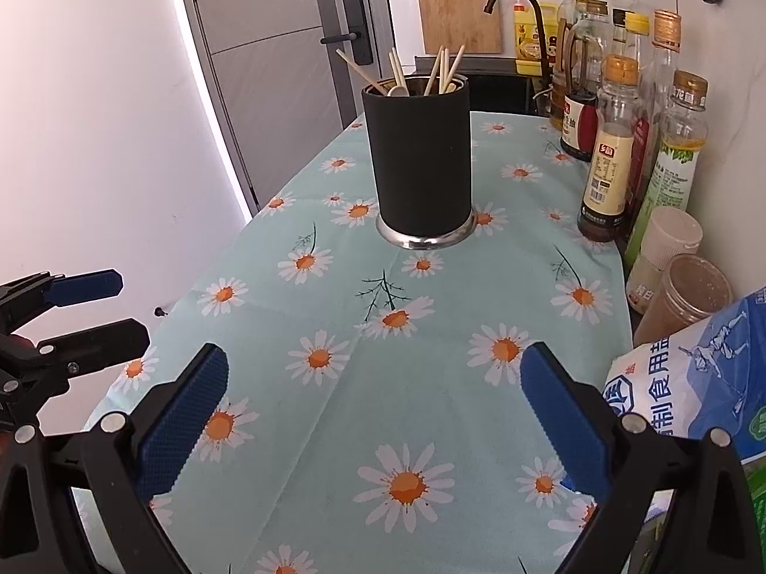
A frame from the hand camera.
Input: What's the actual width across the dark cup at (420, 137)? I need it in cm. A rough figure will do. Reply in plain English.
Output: The dark cup at (420, 137) has a width of 10 centimeters.
